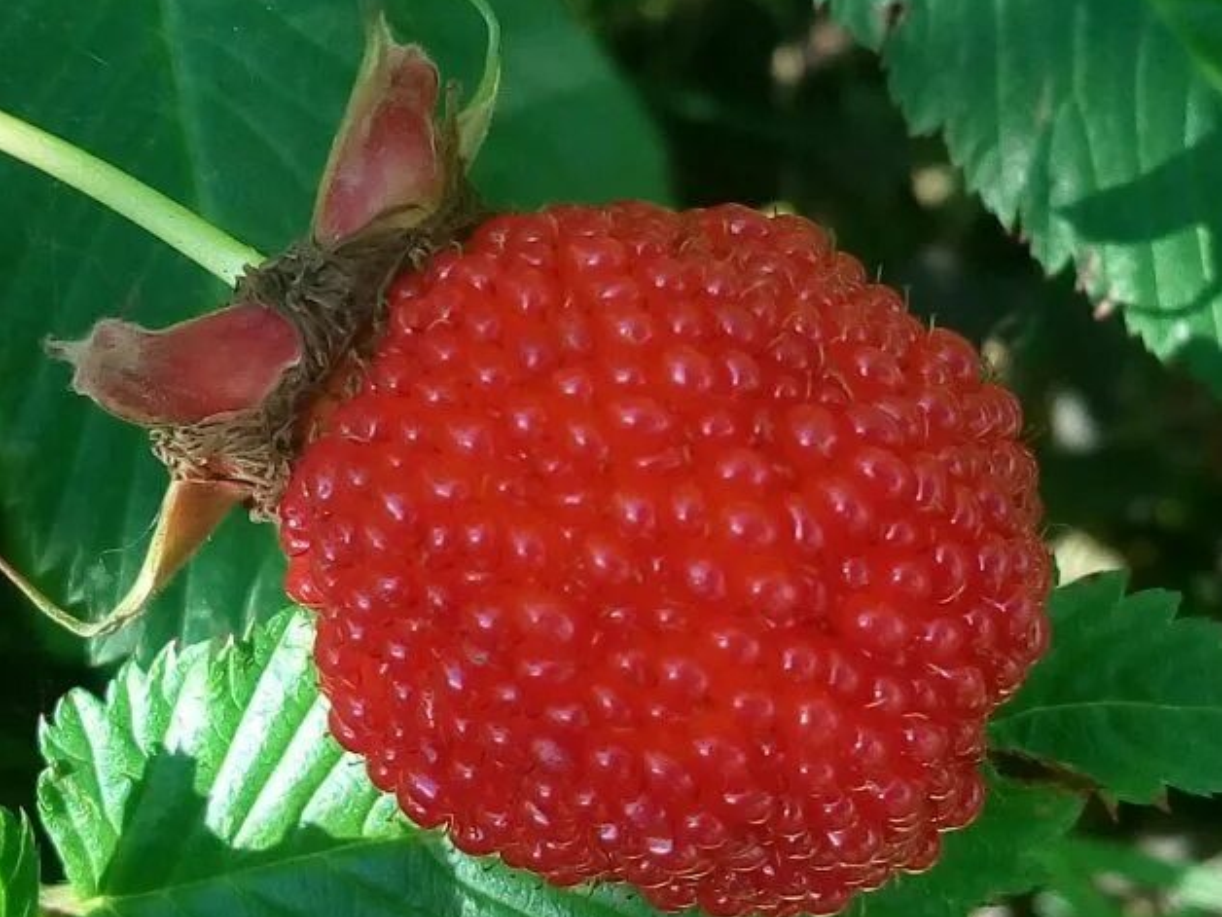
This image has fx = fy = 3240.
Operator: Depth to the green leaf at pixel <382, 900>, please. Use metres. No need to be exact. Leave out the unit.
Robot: 0.14
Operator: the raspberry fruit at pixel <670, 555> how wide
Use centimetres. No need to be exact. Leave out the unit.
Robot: 3
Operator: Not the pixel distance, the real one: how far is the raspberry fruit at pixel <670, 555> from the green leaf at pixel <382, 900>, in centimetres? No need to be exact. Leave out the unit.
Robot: 3
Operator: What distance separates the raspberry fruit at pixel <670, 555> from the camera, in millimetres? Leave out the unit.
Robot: 123
